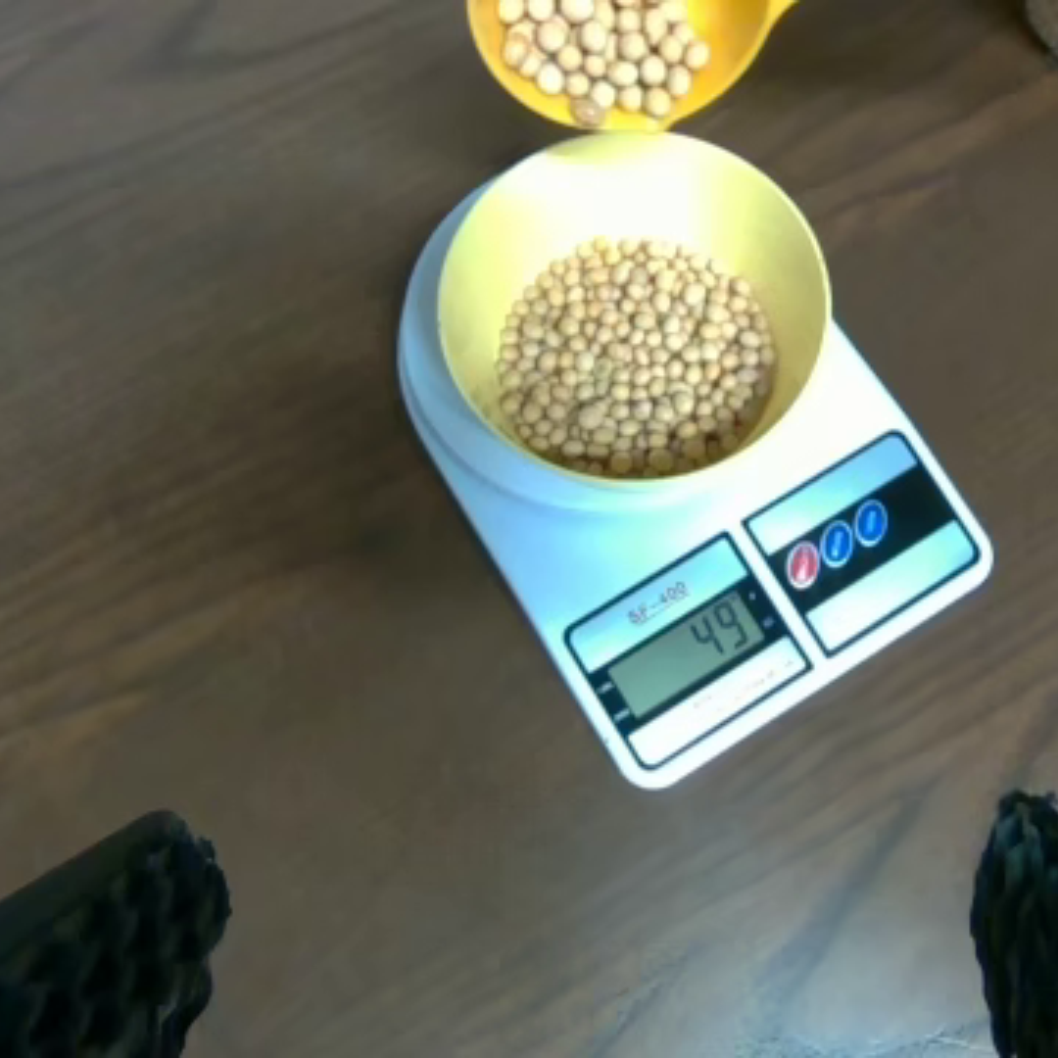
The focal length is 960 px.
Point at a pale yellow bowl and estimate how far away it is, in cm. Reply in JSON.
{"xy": [624, 186], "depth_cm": 31.8}
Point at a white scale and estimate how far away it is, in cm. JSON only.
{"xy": [715, 598], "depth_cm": 32.6}
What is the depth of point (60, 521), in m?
0.359
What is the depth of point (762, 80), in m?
0.410
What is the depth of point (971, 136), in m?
0.401
